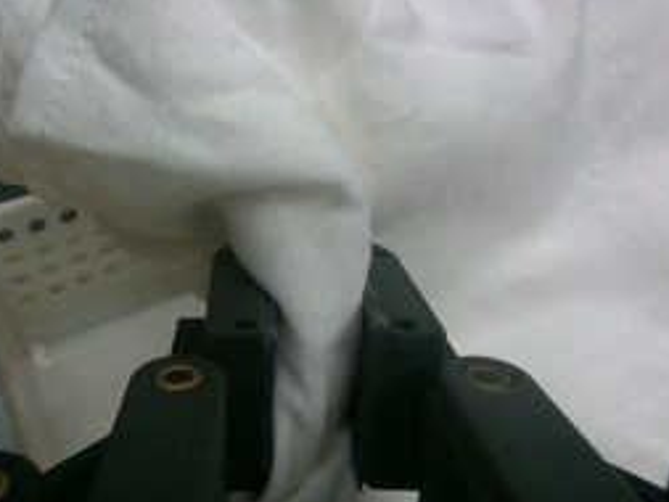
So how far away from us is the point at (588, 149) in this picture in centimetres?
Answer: 15.7
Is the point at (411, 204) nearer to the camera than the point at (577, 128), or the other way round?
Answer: point at (411, 204)
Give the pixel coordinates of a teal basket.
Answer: No teal basket visible
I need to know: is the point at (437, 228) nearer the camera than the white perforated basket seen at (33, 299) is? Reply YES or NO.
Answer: YES
